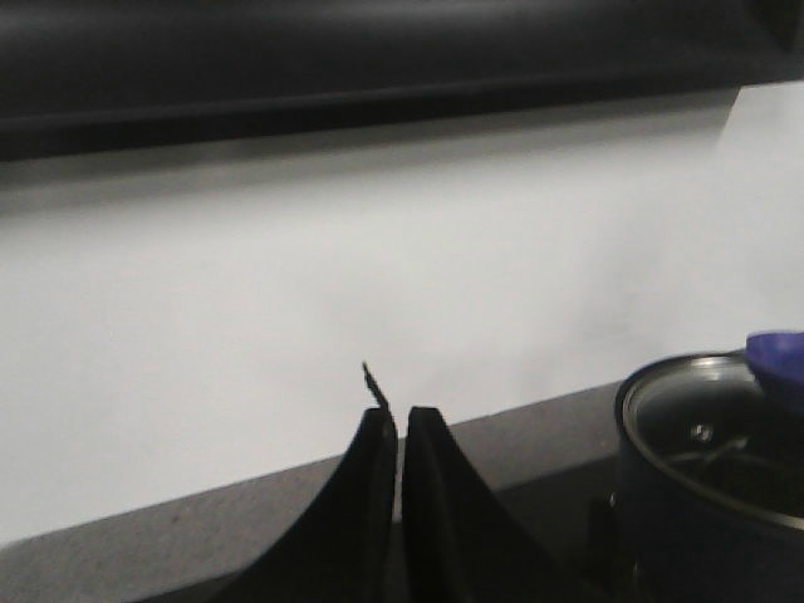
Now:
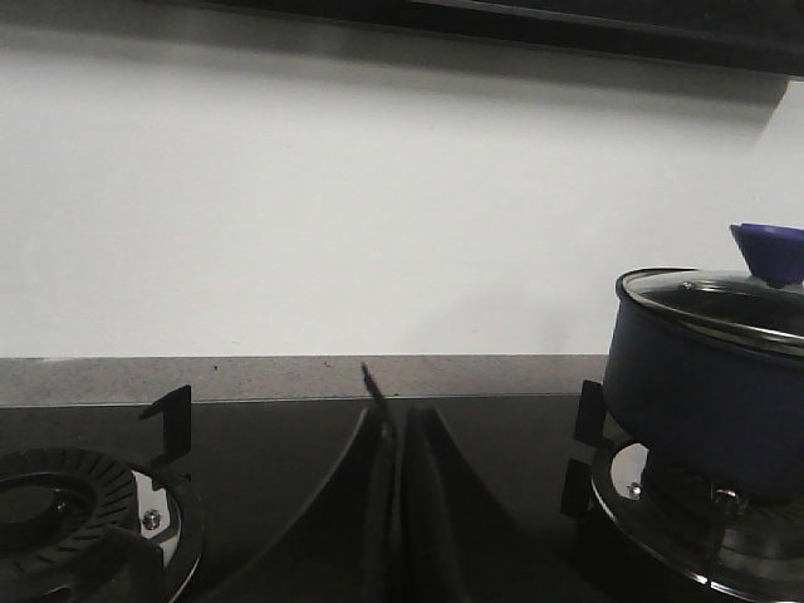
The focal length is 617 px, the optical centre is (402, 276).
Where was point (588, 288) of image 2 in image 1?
[563, 330]
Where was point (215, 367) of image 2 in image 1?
[175, 518]
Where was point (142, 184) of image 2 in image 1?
[44, 347]
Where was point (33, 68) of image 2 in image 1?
out of view
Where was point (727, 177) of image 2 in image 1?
[692, 189]
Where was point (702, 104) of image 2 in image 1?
[658, 120]
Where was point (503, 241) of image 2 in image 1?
[467, 306]
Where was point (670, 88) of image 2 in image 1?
[622, 111]
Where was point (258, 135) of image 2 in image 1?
[170, 263]
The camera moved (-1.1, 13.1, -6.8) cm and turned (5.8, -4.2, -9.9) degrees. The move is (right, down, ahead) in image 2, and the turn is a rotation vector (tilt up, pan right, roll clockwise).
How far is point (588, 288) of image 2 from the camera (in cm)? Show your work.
Match in image 1: (563, 330)
Lens distortion: small
With the camera's turn undone = (563, 330) rotated by (-5.8, 4.2, 9.9) degrees = (598, 427)
Disparity in y = 427 - 288 = 139 px
Pixels from centre = 427 - 276 = 151 px
Depth = (focal length * move down - pixels from centre * move ahead) / disparity = (617 * 13.1 - 151 * (-6.8)) / 139 = (8082.7 - (-1026.8)) / 139 = 9109.5 / 139 = 65.5 cm
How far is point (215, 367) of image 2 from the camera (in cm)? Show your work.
Match in image 1: (175, 518)
Lens distortion: small
With the camera's turn undone = (175, 518) rotated by (-5.8, 4.2, 9.9) degrees = (173, 545)
Disparity in y = 545 - 367 = 178 px
Pixels from centre = 545 - 276 = 269 px
Depth = (focal length * move down - pixels from centre * move ahead) / disparity = (617 * 13.1 - 269 * (-6.8)) / 178 = (8082.7 - (-1829.2)) / 178 = 9911.9 / 178 = 55.7 cm
